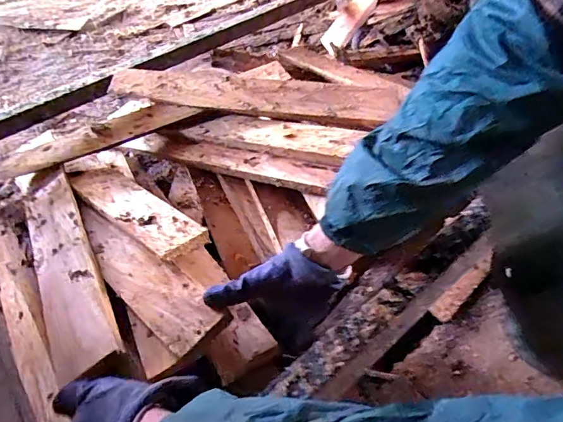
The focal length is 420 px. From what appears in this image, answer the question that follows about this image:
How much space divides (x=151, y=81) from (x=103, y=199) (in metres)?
0.23

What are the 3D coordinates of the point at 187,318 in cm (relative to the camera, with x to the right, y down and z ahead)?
(-10.3, 11.8, 46.6)

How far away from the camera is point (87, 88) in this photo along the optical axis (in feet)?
2.33

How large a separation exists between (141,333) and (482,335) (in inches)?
15.93

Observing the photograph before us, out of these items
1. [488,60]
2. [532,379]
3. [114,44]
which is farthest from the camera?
[114,44]

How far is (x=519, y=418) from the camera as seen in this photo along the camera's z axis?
0.17 meters

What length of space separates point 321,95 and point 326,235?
0.36m

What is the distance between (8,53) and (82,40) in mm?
222

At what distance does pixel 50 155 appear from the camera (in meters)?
0.68

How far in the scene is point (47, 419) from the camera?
0.47 metres

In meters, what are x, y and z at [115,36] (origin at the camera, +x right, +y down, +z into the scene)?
(-0.504, -0.531, 1.263)

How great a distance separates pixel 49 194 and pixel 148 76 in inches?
9.92

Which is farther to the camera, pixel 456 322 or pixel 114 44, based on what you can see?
pixel 114 44

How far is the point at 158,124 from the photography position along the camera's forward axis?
2.342 ft

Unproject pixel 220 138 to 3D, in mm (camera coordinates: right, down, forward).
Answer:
(-102, -122, 695)

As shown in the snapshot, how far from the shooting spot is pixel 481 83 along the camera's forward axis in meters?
0.29

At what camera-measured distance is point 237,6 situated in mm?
1346

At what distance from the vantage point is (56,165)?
676mm

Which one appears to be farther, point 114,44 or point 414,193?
point 114,44

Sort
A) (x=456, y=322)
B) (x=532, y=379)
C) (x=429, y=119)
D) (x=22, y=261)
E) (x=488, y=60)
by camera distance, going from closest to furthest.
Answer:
(x=488, y=60), (x=429, y=119), (x=532, y=379), (x=456, y=322), (x=22, y=261)

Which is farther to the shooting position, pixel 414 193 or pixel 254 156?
pixel 254 156

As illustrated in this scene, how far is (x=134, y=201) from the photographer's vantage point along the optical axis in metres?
0.61

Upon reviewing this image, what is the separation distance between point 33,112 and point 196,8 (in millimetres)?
824
